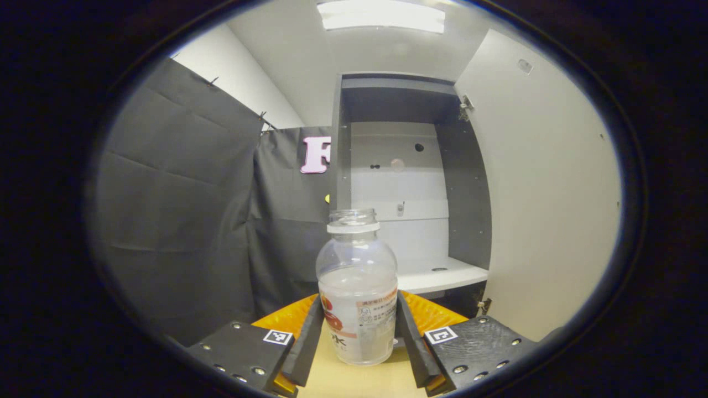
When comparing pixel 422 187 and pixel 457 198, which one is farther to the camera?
pixel 422 187

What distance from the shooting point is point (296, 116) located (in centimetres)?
296.1

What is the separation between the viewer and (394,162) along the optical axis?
2.375 feet

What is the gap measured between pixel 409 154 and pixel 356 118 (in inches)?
11.95

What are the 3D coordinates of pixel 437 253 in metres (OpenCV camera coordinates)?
(0.336, 0.242, 0.629)

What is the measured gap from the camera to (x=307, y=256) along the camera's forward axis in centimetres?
104.9

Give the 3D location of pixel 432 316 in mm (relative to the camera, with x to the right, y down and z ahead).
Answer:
(56, 93, 90)

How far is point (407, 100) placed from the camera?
1.806 feet

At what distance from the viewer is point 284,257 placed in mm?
1039

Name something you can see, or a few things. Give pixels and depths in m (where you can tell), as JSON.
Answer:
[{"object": "white cabinet door", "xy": [547, 188]}, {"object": "clear capless bottle", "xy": [358, 293]}, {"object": "grey cabinet", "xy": [404, 182], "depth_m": 0.703}]

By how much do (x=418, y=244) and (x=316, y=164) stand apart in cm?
102.7

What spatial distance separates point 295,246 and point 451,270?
924 millimetres

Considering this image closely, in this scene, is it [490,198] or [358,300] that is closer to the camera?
[358,300]

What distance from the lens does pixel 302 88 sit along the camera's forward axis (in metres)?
2.387

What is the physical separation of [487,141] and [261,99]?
2.689 m

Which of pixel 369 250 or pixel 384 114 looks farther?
pixel 384 114

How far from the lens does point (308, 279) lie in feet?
3.296

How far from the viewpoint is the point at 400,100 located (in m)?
0.556
